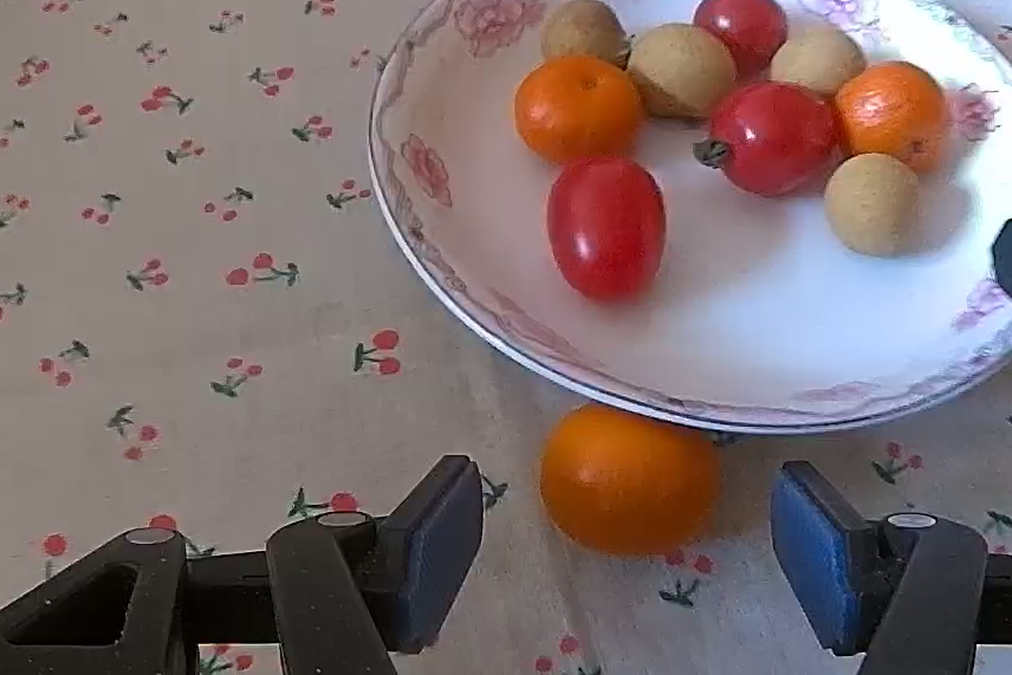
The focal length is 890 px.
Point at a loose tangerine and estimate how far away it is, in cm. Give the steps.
Location: (631, 475)
Opposite edges: (609, 555), (645, 418)
Span in the image = sqrt((645 - 609)^2 + (555 - 418)^2) = 142 px
Physical span ≈ 2.6 cm
Distance from the camera = focal length * physical span / span in the image = 890 * 2.6 / 142 = 16.3 cm
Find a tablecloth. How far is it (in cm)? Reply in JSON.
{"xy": [79, 211], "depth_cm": 22.0}
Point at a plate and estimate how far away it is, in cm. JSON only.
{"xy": [756, 351], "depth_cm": 20.8}
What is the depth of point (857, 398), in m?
0.17
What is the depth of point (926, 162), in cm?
23.4
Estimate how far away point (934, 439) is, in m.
0.20
